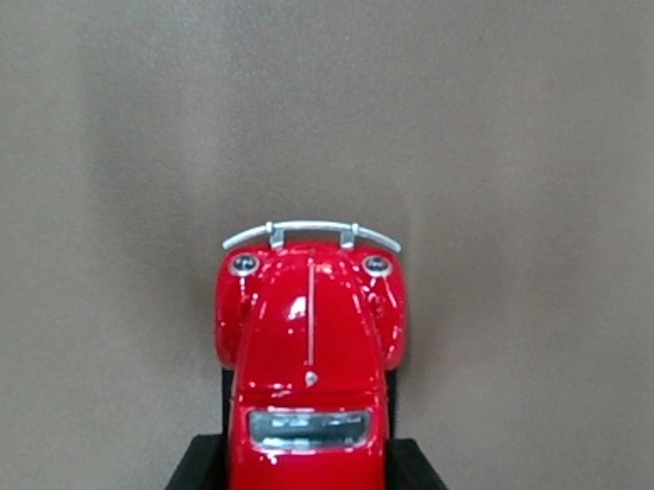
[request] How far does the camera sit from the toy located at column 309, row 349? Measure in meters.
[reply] 0.135
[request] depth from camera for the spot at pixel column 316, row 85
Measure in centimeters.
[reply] 16.2
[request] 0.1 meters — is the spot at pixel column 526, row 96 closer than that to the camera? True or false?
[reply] False.
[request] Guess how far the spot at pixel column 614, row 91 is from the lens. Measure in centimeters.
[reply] 16.3
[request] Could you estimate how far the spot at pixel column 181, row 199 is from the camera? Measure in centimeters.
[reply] 16.5
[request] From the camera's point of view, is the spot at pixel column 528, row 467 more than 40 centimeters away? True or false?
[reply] False.
